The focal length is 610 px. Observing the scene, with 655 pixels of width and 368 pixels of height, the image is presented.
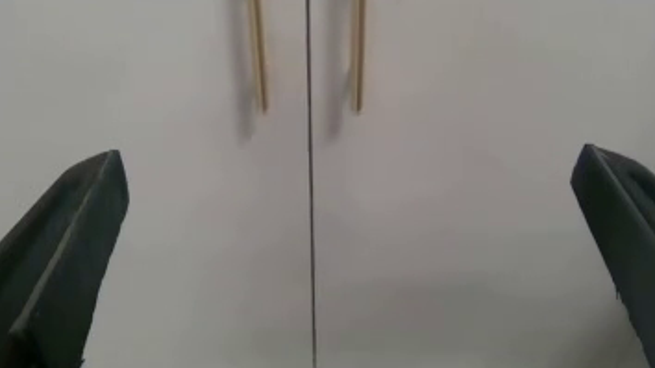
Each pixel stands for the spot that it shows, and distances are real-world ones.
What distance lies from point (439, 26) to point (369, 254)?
26.9cm

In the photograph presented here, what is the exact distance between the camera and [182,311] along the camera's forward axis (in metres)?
0.711

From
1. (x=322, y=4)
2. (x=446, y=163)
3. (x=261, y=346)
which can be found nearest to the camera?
(x=322, y=4)

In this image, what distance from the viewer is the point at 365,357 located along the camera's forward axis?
30.84 inches

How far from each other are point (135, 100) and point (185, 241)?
0.177 meters

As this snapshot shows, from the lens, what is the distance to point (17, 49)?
49.1cm

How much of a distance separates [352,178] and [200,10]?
0.216 metres

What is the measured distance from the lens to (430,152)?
1.883 ft

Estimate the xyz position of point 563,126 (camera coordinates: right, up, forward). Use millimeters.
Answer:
(216, 53, 559)

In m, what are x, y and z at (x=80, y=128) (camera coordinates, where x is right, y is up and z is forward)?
(-0.230, 0.051, 0.543)

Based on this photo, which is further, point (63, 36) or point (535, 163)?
point (535, 163)

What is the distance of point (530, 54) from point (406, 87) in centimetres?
10.7

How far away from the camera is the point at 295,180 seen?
23.22 inches

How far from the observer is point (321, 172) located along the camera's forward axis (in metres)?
0.586

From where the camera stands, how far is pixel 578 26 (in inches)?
19.54

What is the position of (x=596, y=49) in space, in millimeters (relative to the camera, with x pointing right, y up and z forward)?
(225, 114, 510)

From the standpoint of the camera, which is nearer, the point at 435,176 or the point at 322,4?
the point at 322,4

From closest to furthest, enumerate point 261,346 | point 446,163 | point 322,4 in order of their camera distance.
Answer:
1. point 322,4
2. point 446,163
3. point 261,346

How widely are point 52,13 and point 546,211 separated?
0.503 metres

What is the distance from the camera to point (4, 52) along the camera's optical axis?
493 millimetres

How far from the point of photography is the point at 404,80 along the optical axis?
1.718 ft

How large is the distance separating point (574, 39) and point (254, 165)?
304 millimetres

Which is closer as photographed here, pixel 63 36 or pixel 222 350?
pixel 63 36
